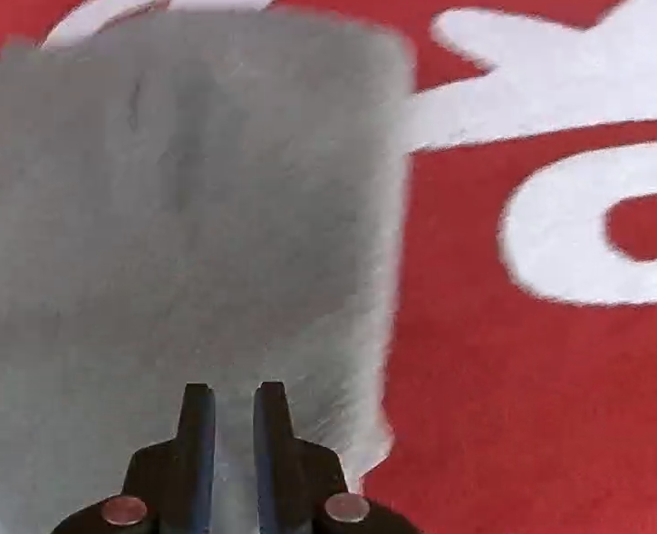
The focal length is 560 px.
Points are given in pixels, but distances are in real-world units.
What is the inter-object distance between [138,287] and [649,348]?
187 mm

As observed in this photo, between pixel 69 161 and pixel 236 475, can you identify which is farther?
pixel 69 161

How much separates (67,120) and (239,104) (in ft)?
0.265

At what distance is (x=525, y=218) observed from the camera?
0.656ft

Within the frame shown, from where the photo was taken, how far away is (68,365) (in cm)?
18.5

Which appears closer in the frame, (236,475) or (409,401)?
(236,475)

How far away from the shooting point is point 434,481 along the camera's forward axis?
0.197m

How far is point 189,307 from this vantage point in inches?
6.98

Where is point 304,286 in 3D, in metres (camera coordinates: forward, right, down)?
(0.168, -0.007, 0.006)

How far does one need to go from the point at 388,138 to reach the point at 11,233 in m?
0.152

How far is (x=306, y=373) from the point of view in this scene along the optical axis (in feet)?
0.543

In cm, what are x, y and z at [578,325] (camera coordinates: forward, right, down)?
(19.0, 9.3, 2.1)

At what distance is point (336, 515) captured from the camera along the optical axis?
0.254ft

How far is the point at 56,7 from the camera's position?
11.40 inches

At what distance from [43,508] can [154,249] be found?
111 mm

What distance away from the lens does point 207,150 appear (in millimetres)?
182

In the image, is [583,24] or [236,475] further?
[583,24]

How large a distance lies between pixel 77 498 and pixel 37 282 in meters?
0.084

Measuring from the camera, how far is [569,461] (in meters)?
0.186

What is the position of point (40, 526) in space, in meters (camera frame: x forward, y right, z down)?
(0.181, -0.109, 0.104)

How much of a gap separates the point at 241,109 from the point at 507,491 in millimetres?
167
